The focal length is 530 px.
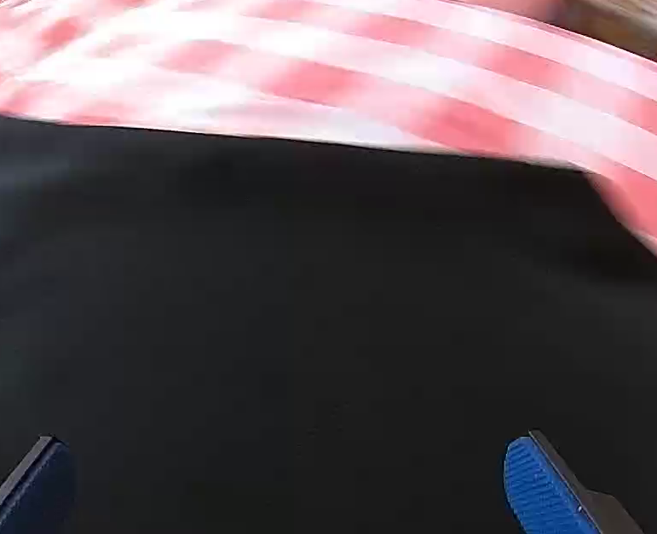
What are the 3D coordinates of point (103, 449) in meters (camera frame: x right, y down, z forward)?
(-0.076, 0.062, 0.159)

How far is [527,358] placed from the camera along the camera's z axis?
164mm

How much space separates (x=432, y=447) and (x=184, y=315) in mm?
103

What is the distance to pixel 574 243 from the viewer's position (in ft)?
0.634

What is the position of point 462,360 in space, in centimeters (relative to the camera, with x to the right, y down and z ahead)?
(4.4, 3.0, 16.8)

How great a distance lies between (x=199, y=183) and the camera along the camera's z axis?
24.4 centimetres

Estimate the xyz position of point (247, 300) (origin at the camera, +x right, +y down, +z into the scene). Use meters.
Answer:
(-0.030, 0.013, 0.196)

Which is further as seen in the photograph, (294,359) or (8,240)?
(8,240)

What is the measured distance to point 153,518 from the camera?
14.3 centimetres

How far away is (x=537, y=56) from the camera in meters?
0.356

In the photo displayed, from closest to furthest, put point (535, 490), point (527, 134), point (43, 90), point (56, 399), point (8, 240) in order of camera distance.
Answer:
point (535, 490) < point (56, 399) < point (8, 240) < point (527, 134) < point (43, 90)

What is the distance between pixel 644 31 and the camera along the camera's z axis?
1.034 metres

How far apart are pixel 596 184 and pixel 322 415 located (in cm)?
15.8

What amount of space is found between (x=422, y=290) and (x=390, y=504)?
0.077 m

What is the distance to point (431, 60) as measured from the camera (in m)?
0.352

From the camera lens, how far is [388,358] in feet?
0.565

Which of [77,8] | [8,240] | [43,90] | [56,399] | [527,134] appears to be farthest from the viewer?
[77,8]

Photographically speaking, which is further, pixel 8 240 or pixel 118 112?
pixel 118 112

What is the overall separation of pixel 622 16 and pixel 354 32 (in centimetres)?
106.8

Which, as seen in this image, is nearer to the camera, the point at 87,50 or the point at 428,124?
the point at 428,124

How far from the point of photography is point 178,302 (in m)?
0.198

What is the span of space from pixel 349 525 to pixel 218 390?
64mm

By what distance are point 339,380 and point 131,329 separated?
83 millimetres
